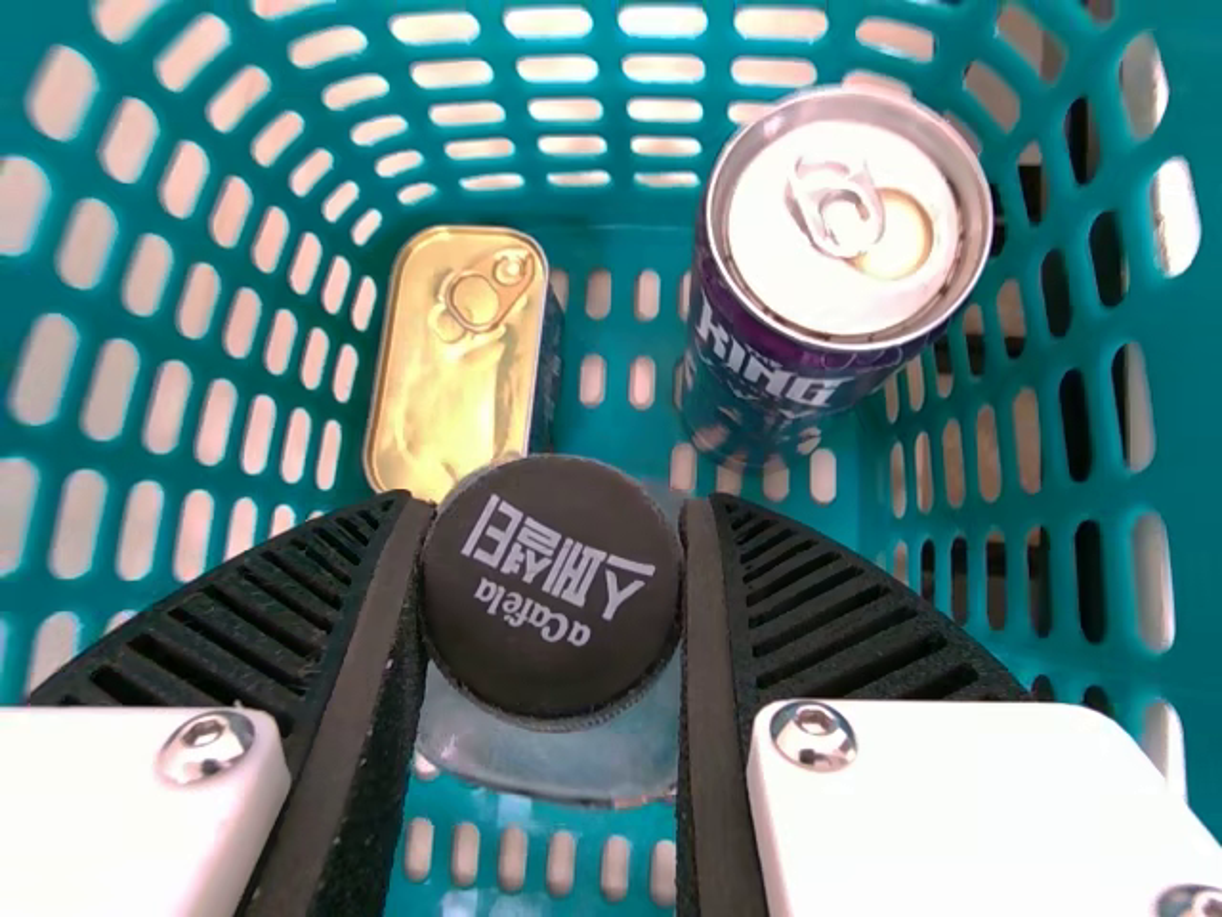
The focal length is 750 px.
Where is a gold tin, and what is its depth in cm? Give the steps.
Pixel: (455, 342)
Edges: (380, 352), (535, 374)
Span in pixels = sqrt((535 - 380)^2 + (374 - 352)^2) = 157 px
Physical span: about 5.5 cm
Depth = focal length * physical span / span in pixels = 750 * 5.5 / 157 = 26.3 cm
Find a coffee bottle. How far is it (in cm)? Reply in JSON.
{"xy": [550, 610], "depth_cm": 10.4}
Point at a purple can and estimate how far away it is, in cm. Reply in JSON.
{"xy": [839, 247], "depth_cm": 14.4}
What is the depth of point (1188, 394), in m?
0.130
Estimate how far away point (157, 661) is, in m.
0.085
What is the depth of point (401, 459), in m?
0.250
